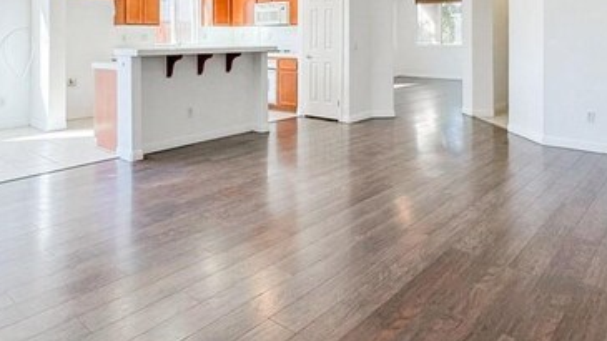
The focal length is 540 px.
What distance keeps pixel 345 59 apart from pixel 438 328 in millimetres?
5460

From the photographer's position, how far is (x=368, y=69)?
24.3 feet

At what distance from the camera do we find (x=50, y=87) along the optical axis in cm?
664

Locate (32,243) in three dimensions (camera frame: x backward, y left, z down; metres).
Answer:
(-2.98, 1.47, 0.39)

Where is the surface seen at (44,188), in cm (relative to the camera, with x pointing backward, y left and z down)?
(-408, 194, 13)

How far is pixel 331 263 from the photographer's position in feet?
8.83

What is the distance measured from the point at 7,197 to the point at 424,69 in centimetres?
1218

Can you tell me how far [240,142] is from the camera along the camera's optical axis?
5935 millimetres

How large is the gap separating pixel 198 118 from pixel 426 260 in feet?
12.4

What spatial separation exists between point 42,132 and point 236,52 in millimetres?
2730

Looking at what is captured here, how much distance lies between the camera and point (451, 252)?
2.81 metres

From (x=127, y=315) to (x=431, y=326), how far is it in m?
1.19

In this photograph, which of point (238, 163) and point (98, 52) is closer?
point (238, 163)

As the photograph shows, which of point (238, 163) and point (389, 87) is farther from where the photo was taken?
point (389, 87)

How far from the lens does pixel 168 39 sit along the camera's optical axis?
879 cm

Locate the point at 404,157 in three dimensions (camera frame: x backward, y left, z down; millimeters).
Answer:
(-5099, -963, -136)

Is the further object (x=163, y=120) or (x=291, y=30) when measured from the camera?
(x=291, y=30)

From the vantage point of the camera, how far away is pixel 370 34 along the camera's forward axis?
7.30 m

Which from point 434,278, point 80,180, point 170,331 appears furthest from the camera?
point 80,180

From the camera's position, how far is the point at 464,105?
8057 mm

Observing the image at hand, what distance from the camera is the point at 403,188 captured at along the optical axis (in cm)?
402

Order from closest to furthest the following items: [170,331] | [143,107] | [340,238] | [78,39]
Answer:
[170,331]
[340,238]
[143,107]
[78,39]

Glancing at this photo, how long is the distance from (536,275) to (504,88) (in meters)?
6.72
